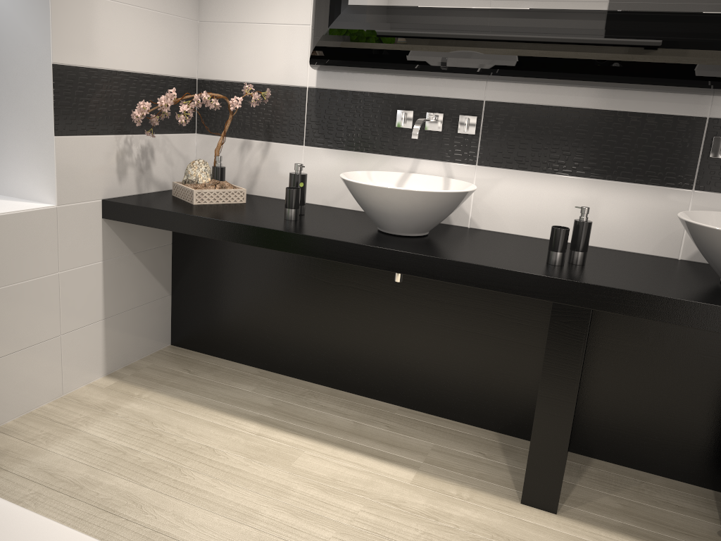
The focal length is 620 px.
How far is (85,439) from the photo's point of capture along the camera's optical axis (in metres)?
2.42

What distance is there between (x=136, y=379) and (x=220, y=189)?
982mm

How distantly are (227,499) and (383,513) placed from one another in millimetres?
537

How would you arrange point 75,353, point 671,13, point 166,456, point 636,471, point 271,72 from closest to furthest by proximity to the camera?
point 671,13 < point 166,456 < point 636,471 < point 75,353 < point 271,72

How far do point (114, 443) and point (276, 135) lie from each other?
5.18ft

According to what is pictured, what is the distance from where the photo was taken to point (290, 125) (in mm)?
3062

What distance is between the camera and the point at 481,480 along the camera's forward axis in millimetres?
2364

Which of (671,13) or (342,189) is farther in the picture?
(342,189)

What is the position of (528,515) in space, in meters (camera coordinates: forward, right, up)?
(2.18, 0.59, -0.93)

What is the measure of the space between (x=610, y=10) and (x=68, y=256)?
7.63 ft

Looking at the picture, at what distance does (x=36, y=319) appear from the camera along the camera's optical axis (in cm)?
254

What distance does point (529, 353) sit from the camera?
2.61 metres

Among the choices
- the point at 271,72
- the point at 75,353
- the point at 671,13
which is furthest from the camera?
the point at 271,72

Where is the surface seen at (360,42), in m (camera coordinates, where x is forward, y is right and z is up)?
(2.61, 0.00, 0.87)

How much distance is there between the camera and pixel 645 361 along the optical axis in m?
2.44

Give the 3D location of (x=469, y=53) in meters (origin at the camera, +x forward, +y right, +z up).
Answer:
(2.46, 0.43, 0.77)

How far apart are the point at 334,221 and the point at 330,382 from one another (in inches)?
32.8

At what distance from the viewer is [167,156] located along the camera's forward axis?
122 inches

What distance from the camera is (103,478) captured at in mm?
2191

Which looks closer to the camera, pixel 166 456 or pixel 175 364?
pixel 166 456

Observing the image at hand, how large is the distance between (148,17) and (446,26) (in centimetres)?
137

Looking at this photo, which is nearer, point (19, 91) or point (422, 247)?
point (422, 247)

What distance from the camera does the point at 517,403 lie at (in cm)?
267
